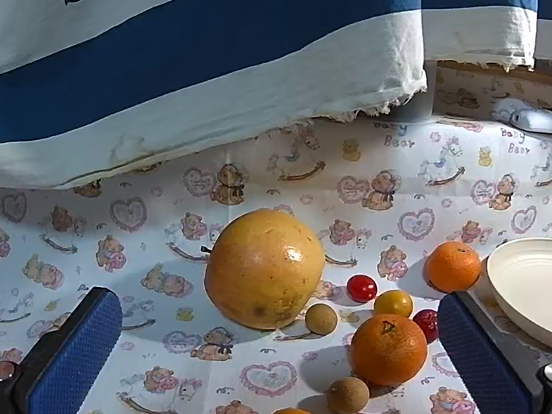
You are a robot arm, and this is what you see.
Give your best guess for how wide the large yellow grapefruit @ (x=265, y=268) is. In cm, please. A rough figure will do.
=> That'd be about 7 cm.
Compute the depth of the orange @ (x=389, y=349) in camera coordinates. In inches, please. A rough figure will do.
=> About 8 in from the camera.
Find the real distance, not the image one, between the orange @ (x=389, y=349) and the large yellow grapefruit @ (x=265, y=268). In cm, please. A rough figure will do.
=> About 9 cm apart.
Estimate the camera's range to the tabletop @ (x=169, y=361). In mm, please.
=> 229 mm.
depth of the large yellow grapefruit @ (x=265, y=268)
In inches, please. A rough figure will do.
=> I'd estimate 9 in.
